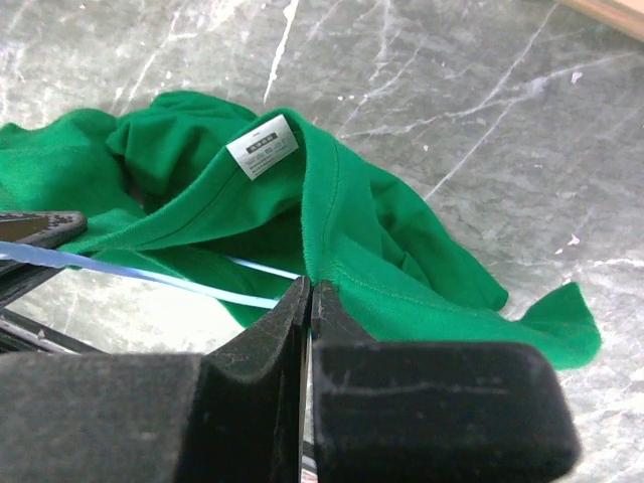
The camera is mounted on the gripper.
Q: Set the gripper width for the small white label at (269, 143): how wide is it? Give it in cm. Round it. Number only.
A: 3
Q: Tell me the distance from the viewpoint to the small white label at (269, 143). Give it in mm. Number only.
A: 195
